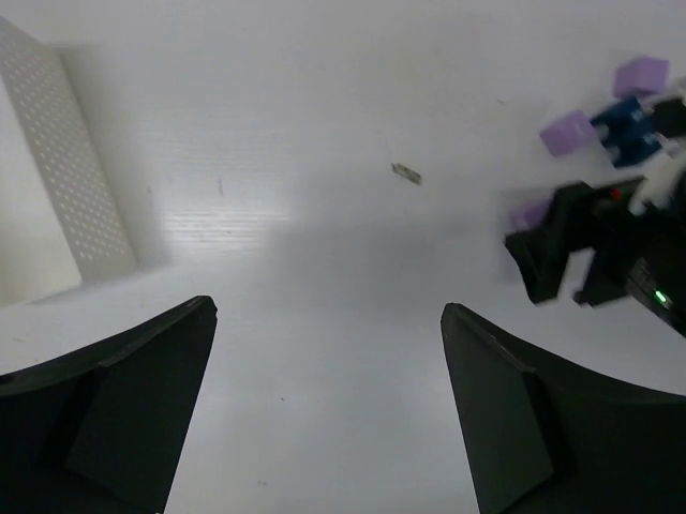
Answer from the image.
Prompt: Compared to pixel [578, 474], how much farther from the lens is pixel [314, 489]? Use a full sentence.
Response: Compared with pixel [578, 474], pixel [314, 489] is farther from the lens by 36.0cm.

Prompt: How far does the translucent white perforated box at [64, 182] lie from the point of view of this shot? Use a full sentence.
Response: In camera coordinates, the translucent white perforated box at [64, 182] has a depth of 30.8cm.

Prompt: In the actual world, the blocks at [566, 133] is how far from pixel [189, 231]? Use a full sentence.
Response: The blocks at [566, 133] and pixel [189, 231] are 35.7cm apart.

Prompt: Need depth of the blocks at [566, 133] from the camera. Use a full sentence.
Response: The blocks at [566, 133] has a depth from the camera of 38.0cm.

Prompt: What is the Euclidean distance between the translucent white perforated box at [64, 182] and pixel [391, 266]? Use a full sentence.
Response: Going straight from the translucent white perforated box at [64, 182] to pixel [391, 266] covers 27.9cm.

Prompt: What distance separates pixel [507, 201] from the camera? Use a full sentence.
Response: Pixel [507, 201] appears at a camera distance of 41.3cm.

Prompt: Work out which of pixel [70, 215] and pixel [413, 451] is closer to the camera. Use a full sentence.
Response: Between pixel [70, 215] and pixel [413, 451], the one closer to the camera is pixel [70, 215].

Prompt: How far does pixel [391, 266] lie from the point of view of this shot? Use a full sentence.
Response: Measured from the camera, pixel [391, 266] is 40.8cm away.

